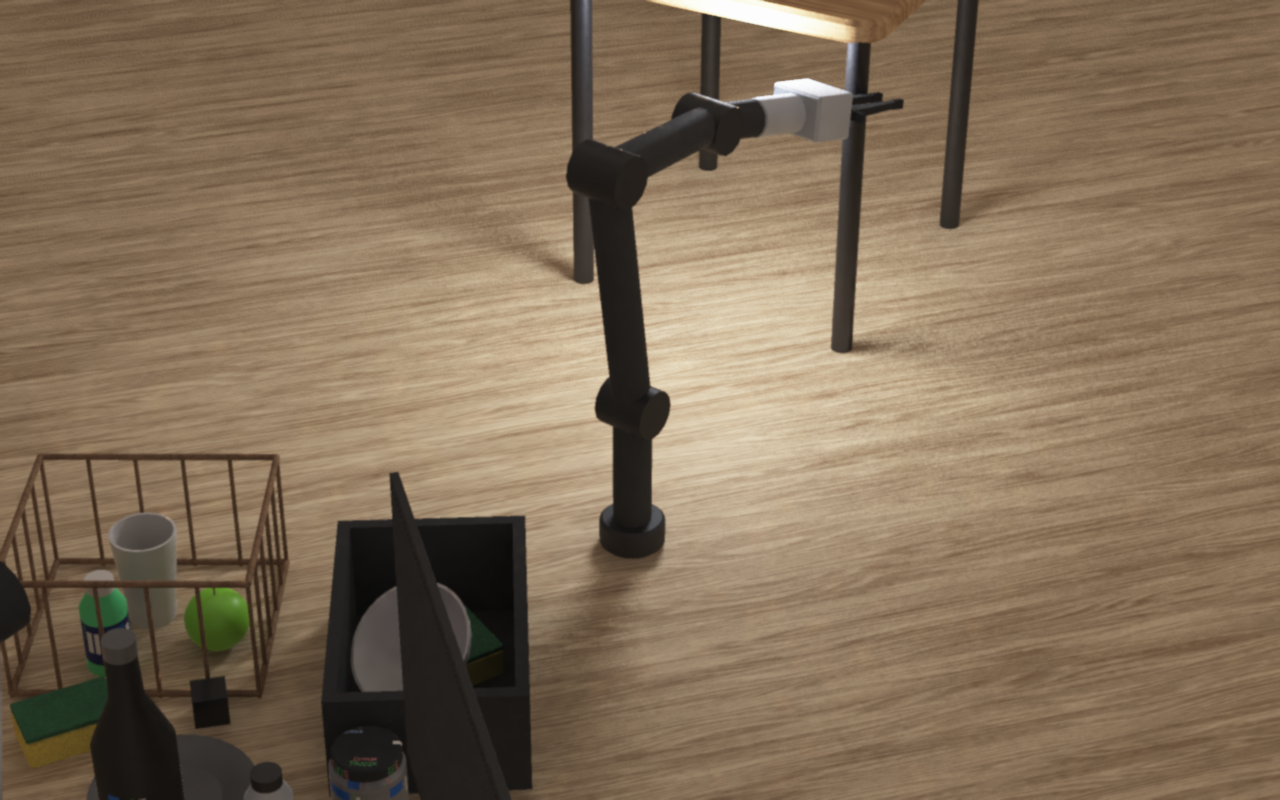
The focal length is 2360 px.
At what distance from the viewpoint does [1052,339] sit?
3.065 m

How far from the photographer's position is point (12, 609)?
175.8cm

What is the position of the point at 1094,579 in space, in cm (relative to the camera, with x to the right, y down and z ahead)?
(50.7, 20.0, 262.8)

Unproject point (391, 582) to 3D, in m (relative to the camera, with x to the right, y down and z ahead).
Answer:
(-0.268, 0.197, 2.542)

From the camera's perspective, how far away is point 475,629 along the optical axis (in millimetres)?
2481

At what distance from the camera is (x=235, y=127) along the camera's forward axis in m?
3.582

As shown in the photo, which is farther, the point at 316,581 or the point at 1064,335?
the point at 1064,335

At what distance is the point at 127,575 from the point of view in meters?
2.503

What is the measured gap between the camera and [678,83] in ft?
12.209

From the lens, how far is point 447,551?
2524 millimetres

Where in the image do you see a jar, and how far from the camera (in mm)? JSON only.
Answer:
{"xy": [368, 766], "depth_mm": 2215}

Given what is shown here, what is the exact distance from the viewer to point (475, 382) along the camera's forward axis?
297.1 centimetres

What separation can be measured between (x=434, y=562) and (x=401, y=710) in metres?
0.290

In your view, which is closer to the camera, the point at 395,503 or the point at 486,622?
the point at 395,503

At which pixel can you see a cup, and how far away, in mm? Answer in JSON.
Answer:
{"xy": [146, 560], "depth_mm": 2486}

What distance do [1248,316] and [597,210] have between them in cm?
111.3

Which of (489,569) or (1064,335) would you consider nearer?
(489,569)

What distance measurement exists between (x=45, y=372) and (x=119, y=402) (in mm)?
128

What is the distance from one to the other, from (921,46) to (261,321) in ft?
4.280
